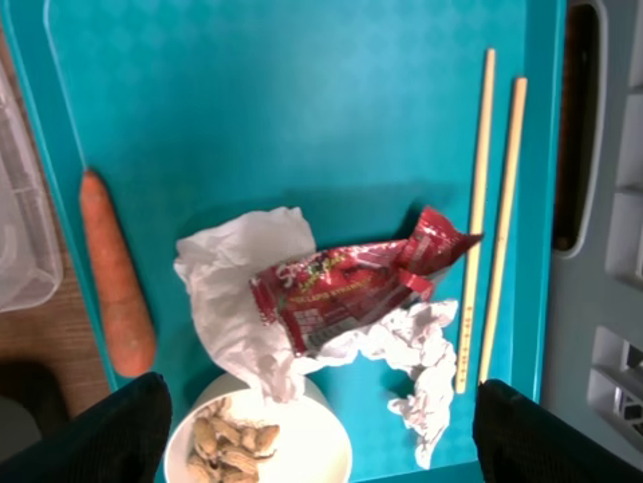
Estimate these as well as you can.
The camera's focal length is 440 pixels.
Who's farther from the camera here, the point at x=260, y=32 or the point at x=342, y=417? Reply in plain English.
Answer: Looks like the point at x=342, y=417.
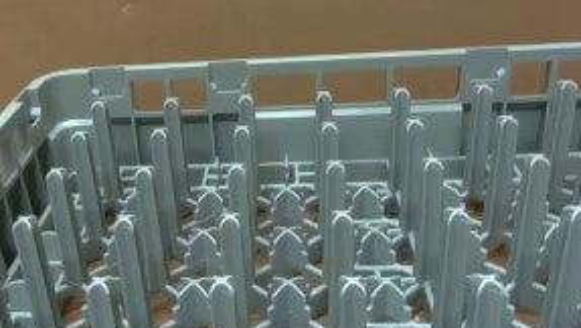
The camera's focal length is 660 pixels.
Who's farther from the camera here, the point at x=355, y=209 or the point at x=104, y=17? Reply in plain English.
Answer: Looks like the point at x=104, y=17.
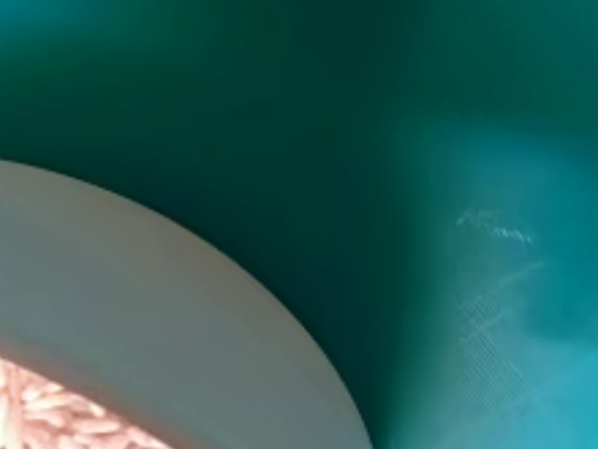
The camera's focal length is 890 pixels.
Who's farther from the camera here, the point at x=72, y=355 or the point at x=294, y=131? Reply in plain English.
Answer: Looks like the point at x=294, y=131.
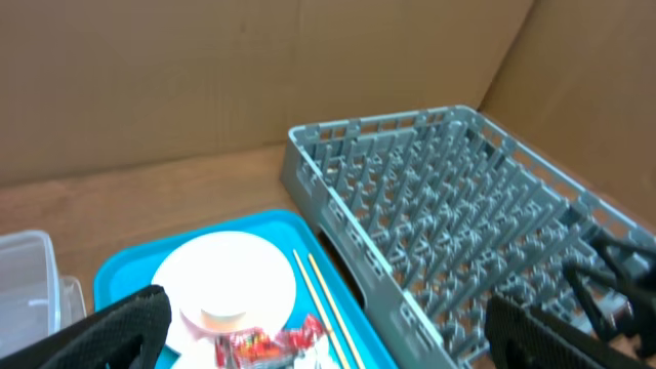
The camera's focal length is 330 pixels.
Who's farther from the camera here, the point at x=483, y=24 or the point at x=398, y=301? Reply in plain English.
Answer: Looks like the point at x=483, y=24.
